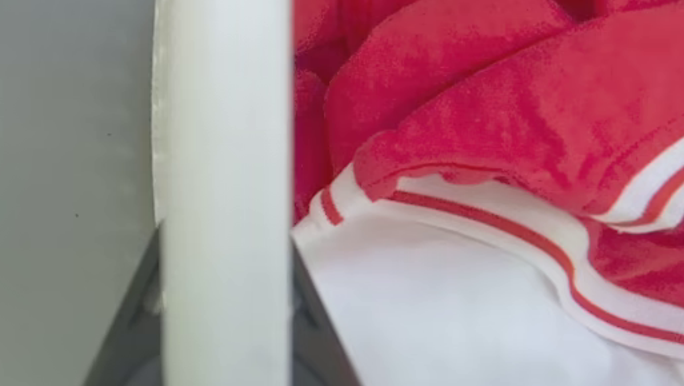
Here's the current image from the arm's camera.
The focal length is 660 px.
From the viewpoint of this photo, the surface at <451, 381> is 6.7 inches away.
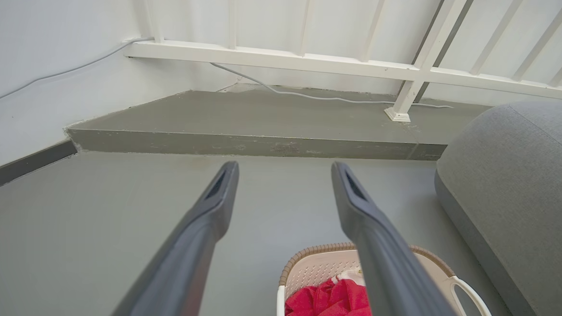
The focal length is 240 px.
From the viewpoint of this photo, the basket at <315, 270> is 15.7 inches away.
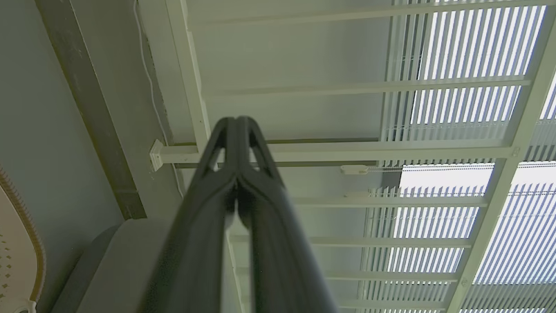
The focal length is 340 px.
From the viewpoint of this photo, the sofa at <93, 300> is 23.5 inches away.
